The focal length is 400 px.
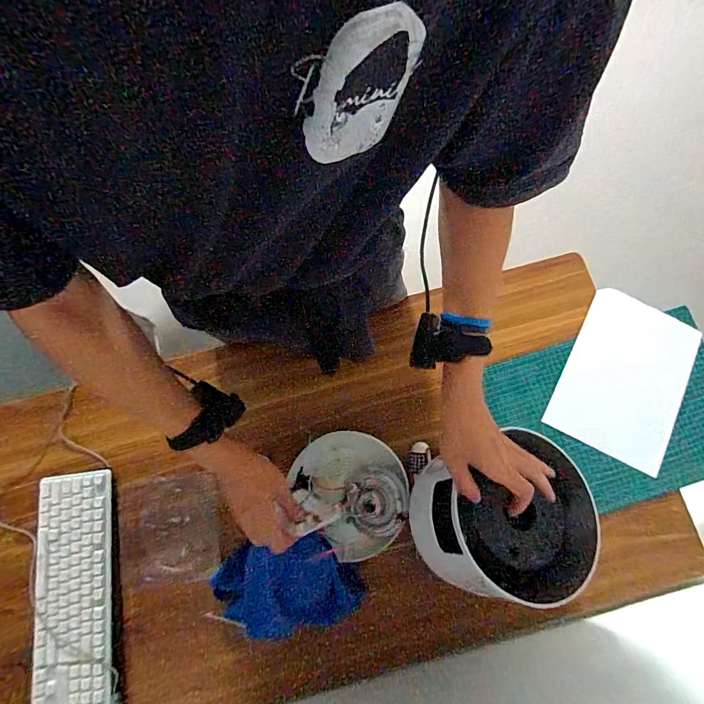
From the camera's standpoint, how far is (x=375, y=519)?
2.078 feet

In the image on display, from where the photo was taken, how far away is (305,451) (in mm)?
679

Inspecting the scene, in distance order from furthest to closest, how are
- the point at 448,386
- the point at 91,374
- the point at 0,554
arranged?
the point at 0,554 > the point at 448,386 > the point at 91,374

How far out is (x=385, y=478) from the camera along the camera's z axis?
653 mm

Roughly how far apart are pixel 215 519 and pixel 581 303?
77.3cm

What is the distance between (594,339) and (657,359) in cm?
11.0

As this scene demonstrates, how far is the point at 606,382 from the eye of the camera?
727 millimetres

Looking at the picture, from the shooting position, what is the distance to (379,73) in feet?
0.728

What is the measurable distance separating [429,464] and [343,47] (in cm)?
58.2

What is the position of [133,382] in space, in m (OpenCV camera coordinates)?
(-0.222, 0.031, 0.423)

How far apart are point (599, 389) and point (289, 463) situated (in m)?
0.590

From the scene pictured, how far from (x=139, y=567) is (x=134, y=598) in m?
0.053

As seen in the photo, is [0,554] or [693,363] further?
[0,554]

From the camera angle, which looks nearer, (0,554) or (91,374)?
(91,374)

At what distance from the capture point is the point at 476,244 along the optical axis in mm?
434

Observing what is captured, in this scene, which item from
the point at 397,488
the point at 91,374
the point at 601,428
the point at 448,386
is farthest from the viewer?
the point at 601,428

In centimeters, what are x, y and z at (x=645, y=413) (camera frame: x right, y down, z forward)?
(53.3, 11.1, 68.3)

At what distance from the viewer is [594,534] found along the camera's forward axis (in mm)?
492

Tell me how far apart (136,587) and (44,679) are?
0.171 m

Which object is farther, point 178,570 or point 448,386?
point 178,570

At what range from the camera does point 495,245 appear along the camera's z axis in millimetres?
424

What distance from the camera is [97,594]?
0.679m

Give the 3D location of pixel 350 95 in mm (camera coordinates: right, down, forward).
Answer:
(1, -145, 226)
